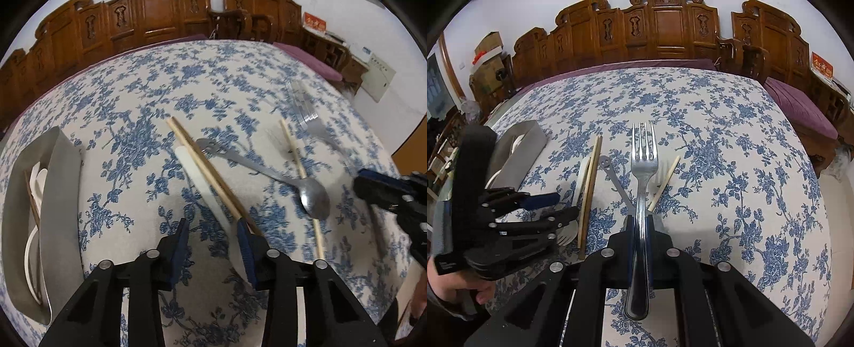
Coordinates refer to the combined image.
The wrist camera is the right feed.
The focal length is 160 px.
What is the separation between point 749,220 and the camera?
164mm

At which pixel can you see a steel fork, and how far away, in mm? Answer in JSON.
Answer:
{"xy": [643, 165], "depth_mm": 158}

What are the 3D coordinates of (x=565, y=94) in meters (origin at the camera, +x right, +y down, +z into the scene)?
(-0.254, -0.294, 0.468)

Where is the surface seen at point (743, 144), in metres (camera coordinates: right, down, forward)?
(0.176, -0.060, 0.235)

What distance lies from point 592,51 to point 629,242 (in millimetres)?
1450

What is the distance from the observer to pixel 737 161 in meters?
0.218

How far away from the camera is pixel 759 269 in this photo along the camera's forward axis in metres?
0.128

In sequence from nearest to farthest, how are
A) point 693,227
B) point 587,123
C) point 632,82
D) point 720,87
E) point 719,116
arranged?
point 693,227
point 719,116
point 587,123
point 720,87
point 632,82

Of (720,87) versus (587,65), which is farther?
(587,65)

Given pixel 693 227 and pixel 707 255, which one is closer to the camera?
pixel 707 255

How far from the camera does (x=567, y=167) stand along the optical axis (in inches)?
10.09

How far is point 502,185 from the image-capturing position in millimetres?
209

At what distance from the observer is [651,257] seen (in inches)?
3.09

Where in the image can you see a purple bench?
[800,112]

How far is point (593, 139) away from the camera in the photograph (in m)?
0.288

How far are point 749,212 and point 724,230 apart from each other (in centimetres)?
4.5

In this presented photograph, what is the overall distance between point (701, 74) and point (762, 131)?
310mm

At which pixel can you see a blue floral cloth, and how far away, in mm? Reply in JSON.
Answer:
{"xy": [720, 133], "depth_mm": 254}

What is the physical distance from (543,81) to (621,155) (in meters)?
1.542

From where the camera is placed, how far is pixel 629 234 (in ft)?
0.317
